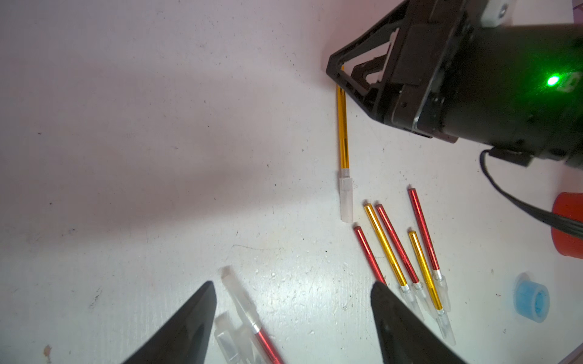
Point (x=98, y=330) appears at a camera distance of 134 millimeters.
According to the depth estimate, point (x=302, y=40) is 191 millimeters from the camera.
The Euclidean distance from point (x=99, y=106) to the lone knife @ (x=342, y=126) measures 191 millimeters.
